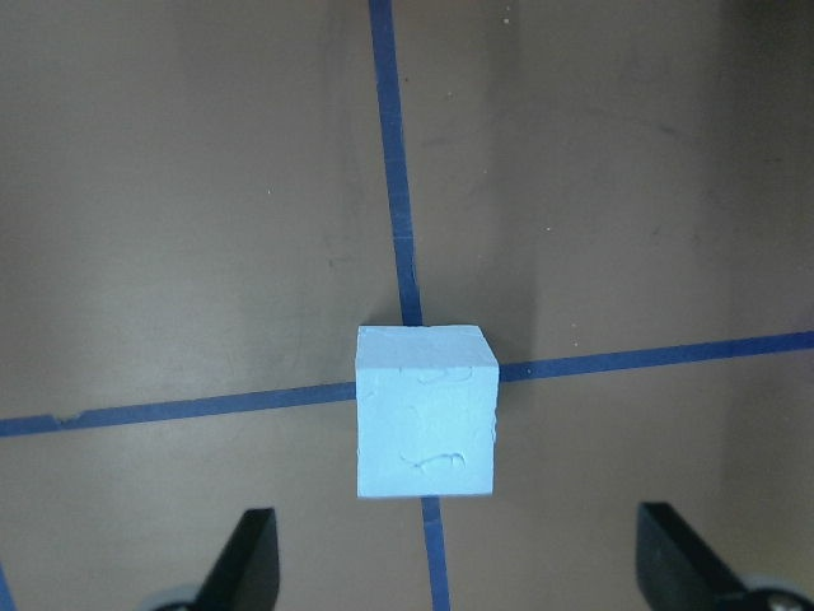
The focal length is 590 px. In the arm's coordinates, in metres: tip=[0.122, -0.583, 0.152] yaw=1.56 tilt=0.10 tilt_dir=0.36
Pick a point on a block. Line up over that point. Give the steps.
Block: pixel (425, 378)
Going straight down, the gripper lands at: (431, 405)
Gap right in the image ≈ -0.002 m
Gap up in the image ≈ 0.012 m
Image right, in the arm's axes = (cos(yaw), sin(yaw)) = (cos(1.56), sin(1.56)) = (0.011, 1.000)
Image up, in the arm's axes = (-sin(yaw), cos(yaw)) = (-1.000, 0.011)
Move = gap right · image right + gap up · image up = -0.002 · (0.011, 1.000) + 0.012 · (-1.000, 0.011) = (-0.012, -0.002) m
New position = tip + move = (0.122, -0.583) + (-0.012, -0.002) = (0.110, -0.585) m
Length of the move = √((-0.012)² + (-0.002)²) = 0.012 m
Lined up to begin with (within 0.02 m)? 0.012 < 0.02, so yes
